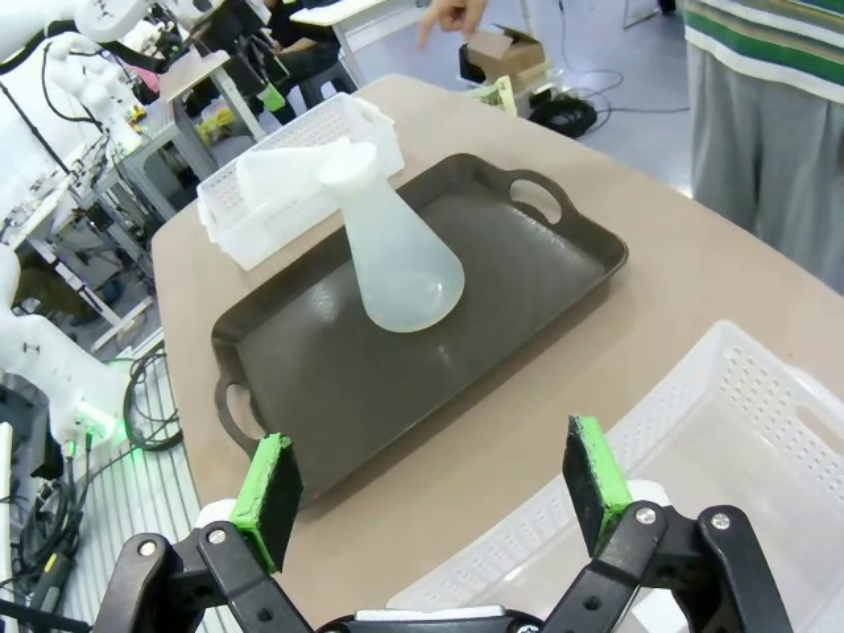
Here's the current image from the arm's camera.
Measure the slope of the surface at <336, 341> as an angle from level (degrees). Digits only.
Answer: 1
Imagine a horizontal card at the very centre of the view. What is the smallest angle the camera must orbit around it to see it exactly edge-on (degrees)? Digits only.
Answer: 47
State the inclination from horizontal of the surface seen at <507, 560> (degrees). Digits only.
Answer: 81
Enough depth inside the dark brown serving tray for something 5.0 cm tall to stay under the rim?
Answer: no
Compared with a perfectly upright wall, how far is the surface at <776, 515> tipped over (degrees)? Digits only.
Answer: 89
